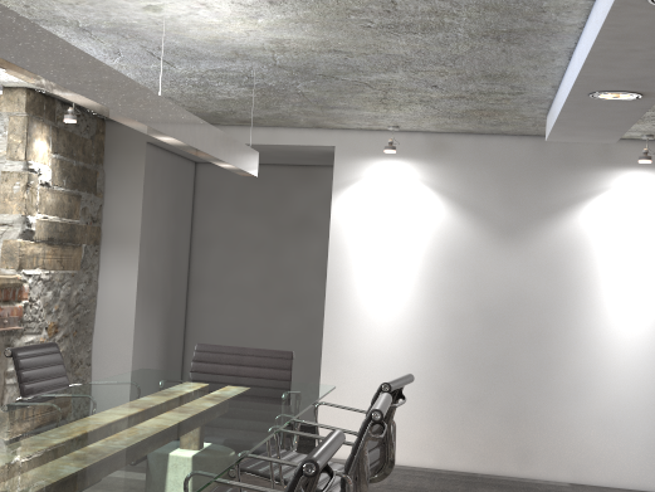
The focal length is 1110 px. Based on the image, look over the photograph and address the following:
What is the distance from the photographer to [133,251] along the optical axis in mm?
7514

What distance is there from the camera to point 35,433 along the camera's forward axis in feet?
10.1

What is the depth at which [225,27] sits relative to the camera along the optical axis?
4371mm

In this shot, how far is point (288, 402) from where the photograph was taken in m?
4.28

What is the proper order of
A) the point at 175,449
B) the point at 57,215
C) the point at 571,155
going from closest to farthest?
the point at 175,449 < the point at 57,215 < the point at 571,155

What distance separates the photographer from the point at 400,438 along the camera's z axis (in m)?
7.24

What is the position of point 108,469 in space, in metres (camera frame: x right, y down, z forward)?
(-0.53, 0.54, 2.65)

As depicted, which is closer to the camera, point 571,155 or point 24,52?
point 24,52

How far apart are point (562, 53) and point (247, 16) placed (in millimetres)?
1311

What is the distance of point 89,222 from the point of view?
23.9 ft

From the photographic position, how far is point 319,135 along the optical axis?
7.37 metres

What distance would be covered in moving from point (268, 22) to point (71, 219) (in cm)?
313

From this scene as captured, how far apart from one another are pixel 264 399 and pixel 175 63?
1.80 meters

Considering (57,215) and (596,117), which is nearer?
(596,117)

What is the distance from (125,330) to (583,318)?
2.99 metres

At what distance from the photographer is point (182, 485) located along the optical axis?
2545 millimetres

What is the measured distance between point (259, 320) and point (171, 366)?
791mm

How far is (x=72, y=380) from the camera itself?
715cm

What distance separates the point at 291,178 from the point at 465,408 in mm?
2504

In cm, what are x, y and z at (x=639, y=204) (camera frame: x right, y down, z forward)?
(191, -25, 710)

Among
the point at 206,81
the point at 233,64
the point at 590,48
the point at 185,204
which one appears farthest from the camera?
the point at 185,204

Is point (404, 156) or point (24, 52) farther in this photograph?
point (404, 156)

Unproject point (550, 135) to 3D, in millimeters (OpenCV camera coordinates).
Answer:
(1173, -587, 6079)
